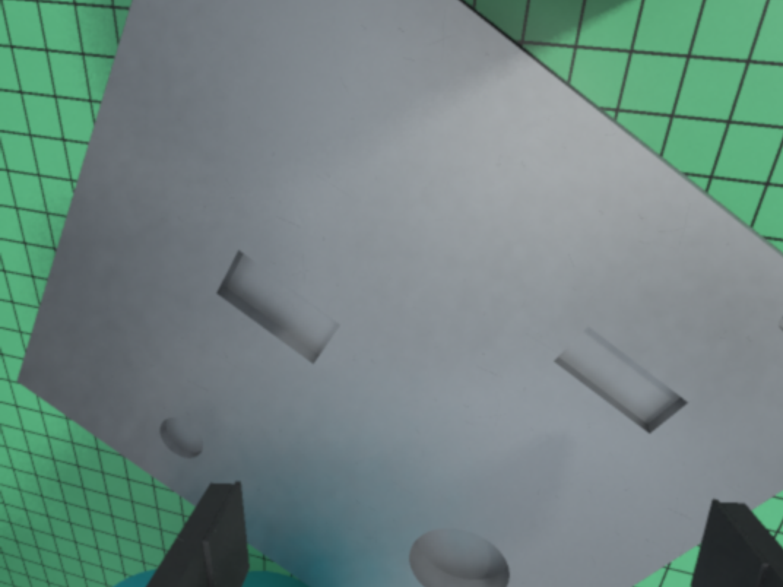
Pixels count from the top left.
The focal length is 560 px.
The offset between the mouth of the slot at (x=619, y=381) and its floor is 0.5 cm.
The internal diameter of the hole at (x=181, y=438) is 1.6 cm.
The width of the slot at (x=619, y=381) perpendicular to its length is 1.2 cm.
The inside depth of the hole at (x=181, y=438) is 0.3 cm.
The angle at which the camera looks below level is 64 degrees.
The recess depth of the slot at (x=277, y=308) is 0.5 cm.
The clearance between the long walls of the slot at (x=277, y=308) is 1.6 cm.
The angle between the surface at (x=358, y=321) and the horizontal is 0 degrees.
